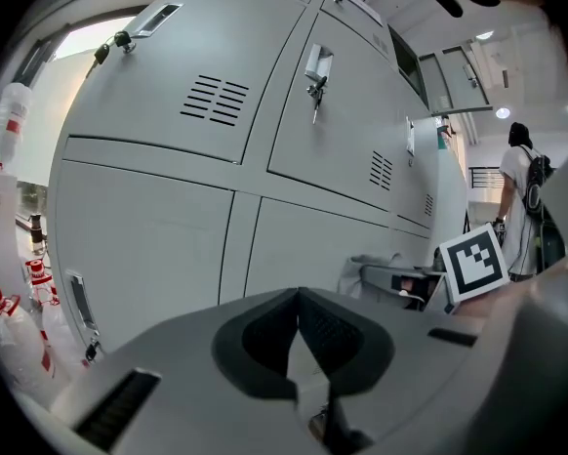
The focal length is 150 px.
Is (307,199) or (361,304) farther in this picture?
(307,199)

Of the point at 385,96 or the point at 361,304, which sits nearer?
the point at 361,304

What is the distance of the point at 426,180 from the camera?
316mm

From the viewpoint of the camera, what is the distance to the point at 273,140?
160mm

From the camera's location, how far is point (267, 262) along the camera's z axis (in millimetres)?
183

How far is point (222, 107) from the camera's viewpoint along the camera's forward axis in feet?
0.436

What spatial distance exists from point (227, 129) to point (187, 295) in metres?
0.197

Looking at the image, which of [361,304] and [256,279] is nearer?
[361,304]

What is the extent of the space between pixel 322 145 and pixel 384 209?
175 millimetres

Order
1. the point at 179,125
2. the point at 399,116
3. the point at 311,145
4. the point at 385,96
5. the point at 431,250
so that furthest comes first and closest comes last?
1. the point at 431,250
2. the point at 399,116
3. the point at 385,96
4. the point at 311,145
5. the point at 179,125

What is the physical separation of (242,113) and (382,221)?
290mm

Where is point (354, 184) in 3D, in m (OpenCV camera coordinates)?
(0.112, -0.069, 0.213)

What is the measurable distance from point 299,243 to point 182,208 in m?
0.144

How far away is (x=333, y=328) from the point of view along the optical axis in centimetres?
7.0

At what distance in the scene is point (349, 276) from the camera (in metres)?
0.232

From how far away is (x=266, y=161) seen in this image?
16.2cm

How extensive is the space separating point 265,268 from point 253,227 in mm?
55

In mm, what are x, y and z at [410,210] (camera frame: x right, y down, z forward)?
(313, -39, 291)

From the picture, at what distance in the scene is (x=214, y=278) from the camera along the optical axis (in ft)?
0.535

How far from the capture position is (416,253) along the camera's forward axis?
339 millimetres

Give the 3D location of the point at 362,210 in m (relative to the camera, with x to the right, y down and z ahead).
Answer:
(0.132, -0.028, 0.227)

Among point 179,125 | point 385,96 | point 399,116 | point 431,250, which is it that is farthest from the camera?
point 431,250

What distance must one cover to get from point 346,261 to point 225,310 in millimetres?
206
